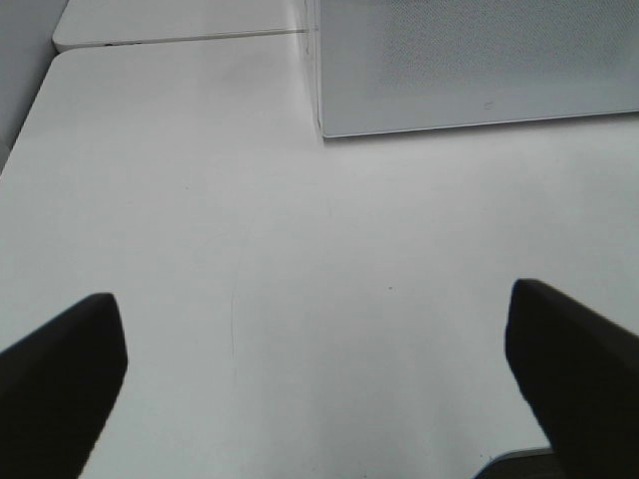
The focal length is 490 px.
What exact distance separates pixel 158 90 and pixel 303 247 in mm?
326

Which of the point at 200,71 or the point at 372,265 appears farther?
the point at 200,71

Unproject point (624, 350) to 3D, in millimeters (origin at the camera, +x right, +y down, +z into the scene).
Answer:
(52, 19, 87)

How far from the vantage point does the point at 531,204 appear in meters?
0.49

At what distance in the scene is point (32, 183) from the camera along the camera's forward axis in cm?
53.7

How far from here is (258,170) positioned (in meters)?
0.54

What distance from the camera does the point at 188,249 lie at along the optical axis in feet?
1.54

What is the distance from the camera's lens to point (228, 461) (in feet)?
1.15

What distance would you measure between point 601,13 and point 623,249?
21.9cm

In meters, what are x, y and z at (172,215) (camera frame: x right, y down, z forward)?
(-0.148, -0.024, 0.499)

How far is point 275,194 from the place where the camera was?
1.680 ft

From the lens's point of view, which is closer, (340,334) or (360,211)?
(340,334)

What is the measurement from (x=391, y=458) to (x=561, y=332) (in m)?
0.28

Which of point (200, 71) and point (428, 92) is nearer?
point (428, 92)

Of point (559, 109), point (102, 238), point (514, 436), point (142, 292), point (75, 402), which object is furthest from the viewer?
point (559, 109)

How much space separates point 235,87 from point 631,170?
462mm

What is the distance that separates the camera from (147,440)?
1.189 feet

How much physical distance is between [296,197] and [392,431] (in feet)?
0.80

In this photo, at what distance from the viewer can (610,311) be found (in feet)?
1.36

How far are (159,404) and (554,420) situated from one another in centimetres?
33.1

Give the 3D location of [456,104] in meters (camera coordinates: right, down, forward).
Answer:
(0.146, -0.144, 0.527)

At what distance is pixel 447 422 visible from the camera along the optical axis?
364mm

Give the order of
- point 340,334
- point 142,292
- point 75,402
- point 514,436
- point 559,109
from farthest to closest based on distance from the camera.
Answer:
point 559,109, point 142,292, point 340,334, point 514,436, point 75,402
